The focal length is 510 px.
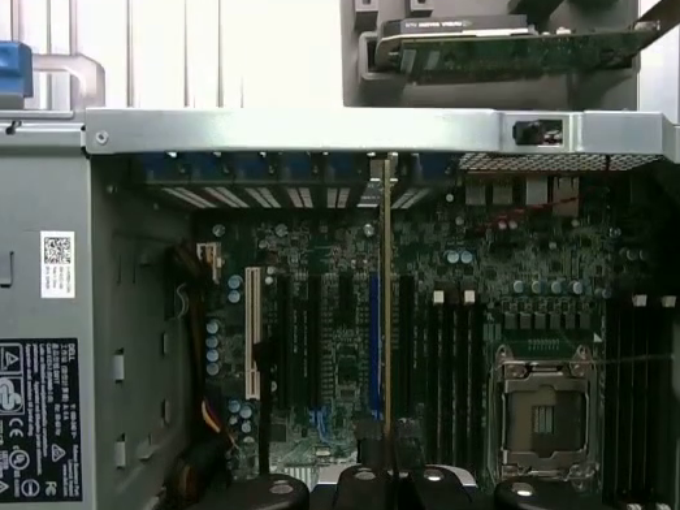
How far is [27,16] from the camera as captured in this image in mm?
365

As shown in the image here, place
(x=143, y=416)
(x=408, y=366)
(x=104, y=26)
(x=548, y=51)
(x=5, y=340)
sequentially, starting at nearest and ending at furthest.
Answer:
(x=5, y=340) < (x=143, y=416) < (x=548, y=51) < (x=408, y=366) < (x=104, y=26)

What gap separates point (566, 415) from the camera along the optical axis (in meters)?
0.342

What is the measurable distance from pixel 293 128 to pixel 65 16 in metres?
0.270

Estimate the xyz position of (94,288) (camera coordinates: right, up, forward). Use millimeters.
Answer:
(-96, -13, 201)

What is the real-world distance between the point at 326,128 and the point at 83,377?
0.441ft

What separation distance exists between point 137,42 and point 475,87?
0.239 meters

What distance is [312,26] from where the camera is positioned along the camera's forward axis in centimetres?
36.7

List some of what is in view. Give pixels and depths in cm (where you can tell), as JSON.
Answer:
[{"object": "empty square CPU socket", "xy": [540, 416], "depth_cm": 34.2}, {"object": "green motherboard", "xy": [324, 302], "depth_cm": 34.4}, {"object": "dark label", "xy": [13, 416], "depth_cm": 19.5}, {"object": "ram", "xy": [386, 289]}]

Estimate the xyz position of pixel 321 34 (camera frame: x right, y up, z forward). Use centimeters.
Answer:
(-1.3, 15.5, 36.7)

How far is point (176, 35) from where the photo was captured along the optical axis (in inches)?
14.40

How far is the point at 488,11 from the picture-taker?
14.29 inches

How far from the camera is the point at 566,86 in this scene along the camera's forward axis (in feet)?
1.199

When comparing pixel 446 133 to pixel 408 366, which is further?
pixel 408 366

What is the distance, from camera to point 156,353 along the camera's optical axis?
27.4cm

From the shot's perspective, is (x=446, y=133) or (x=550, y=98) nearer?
(x=446, y=133)

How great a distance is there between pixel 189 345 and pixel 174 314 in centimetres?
4.3

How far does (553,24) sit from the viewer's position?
0.365 m
